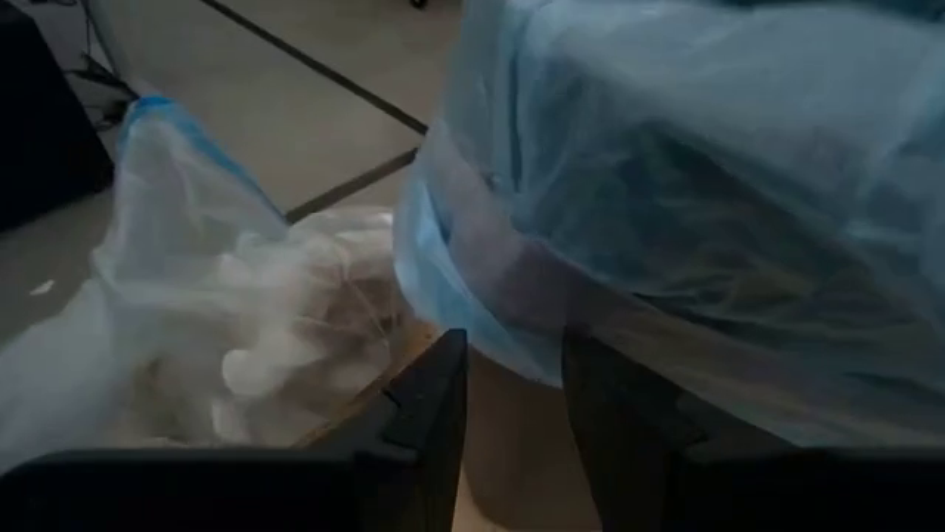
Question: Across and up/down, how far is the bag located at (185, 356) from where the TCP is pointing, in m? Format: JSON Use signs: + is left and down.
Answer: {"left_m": 0.176, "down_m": 0.083}

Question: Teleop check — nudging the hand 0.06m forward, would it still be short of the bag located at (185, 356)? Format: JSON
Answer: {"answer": true}

